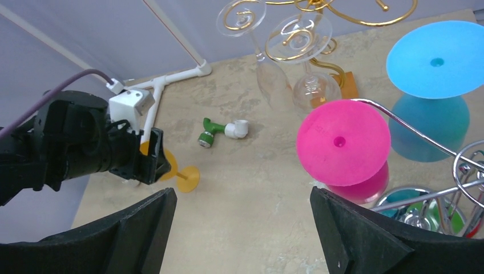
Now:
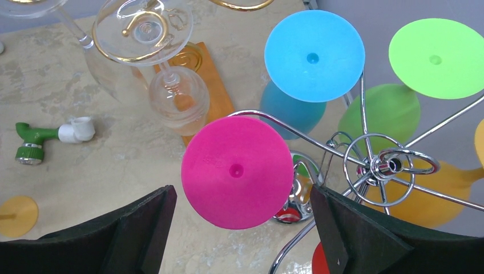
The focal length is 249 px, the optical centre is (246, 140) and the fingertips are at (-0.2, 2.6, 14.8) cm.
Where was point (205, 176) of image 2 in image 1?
[314, 140]
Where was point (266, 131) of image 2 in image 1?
[372, 115]
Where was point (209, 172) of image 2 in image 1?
[318, 138]
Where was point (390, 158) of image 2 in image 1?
out of view
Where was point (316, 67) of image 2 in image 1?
[440, 69]
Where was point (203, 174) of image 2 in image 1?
[312, 139]
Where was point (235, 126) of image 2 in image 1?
[346, 107]
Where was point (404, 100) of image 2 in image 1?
out of view
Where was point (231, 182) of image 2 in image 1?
[333, 150]
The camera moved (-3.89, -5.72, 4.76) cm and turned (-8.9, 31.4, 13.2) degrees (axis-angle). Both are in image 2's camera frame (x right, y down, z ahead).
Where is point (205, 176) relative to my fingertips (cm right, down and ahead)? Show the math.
In image 1: (314, 140)
Lens distortion: small
With the camera's turn undone = (314, 140) rotated by (8.9, -31.4, -13.2) degrees = (168, 101)
Disparity in y = 101 - 176 = -75 px
Pixels from centre = 101 - 140 = -39 px
Depth = (focal length * move down - pixels from centre * move ahead) / disparity = (249 * (-5.72) - (-39) * 4.76) / (-75) = (-1424.28 - (-185.64)) / (-75) = -1238.64 / (-75) = 16.5 cm
Right of the camera = (x - centre x) * depth / focal length = (205 - 246) * 16.5 / 249 = -2.7 cm
Down from the camera = (y - centre y) * depth / focal length = (176 - 140) * 16.5 / 249 = 2.4 cm
Offset = (right, down, depth) - fingertips = (-2.7, 2.4, 16.5) - (-0.2, 2.6, 14.8) = (-2.5, -0.2, 1.7) cm
Between the fingers? maybe
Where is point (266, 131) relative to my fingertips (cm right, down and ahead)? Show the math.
In image 1: (372, 115)
Lens distortion: small
With the camera's turn undone = (372, 115) rotated by (8.9, -31.4, -13.2) degrees = (216, 68)
Disparity in y = 68 - 131 = -63 px
Pixels from centre = 68 - 140 = -72 px
Depth = (focal length * move down - pixels from centre * move ahead) / disparity = (249 * (-5.72) - (-72) * 4.76) / (-63) = (-1424.28 - (-342.72)) / (-63) = -1081.56 / (-63) = 17.2 cm
Right of the camera = (x - centre x) * depth / focal length = (266 - 246) * 17.2 / 249 = 1.4 cm
Down from the camera = (y - centre y) * depth / focal length = (131 - 140) * 17.2 / 249 = -0.6 cm
Offset = (right, down, depth) - fingertips = (1.4, -0.6, 17.2) - (-0.2, 2.6, 14.8) = (1.6, -3.2, 2.4) cm
Between the fingers? no
